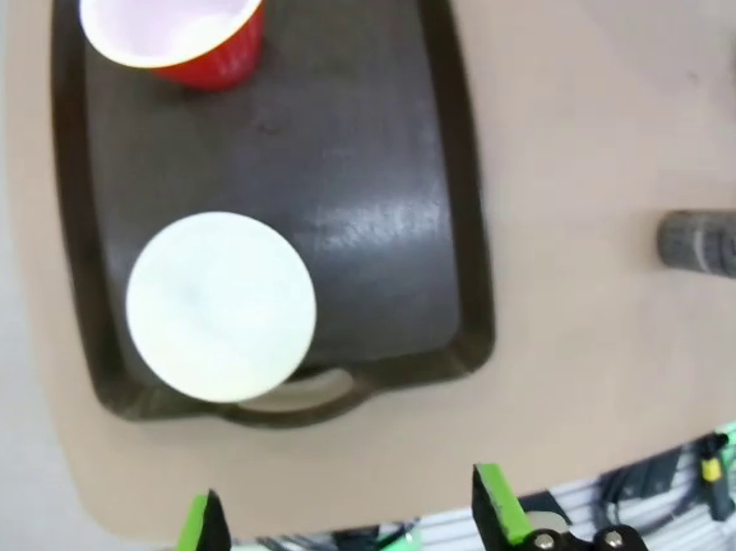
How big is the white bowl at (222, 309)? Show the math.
Physical size ≈ 10.7 cm
Edges: (220, 212), (220, 402)
Size in the image = 402 - 212 = 190 px
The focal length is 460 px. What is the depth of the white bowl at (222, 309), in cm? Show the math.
Distance from the camera = focal length · physical size / size in the image = 460 · 10.7 / 190 = 25.9 cm
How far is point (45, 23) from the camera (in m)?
0.258
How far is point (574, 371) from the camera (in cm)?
35.7
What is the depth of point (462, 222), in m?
0.305
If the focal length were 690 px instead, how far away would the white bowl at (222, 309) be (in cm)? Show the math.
Distance from the camera = focal length · physical size / size in the image = 690 · 10.7 / 190 = 38.9 cm
